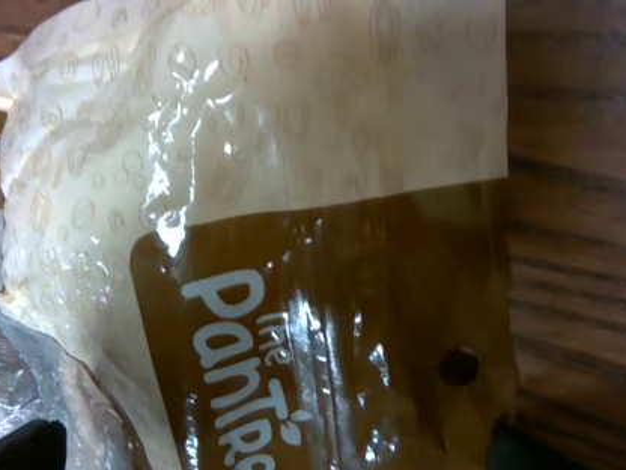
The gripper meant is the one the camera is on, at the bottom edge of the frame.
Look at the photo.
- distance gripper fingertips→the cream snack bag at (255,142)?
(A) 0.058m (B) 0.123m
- A
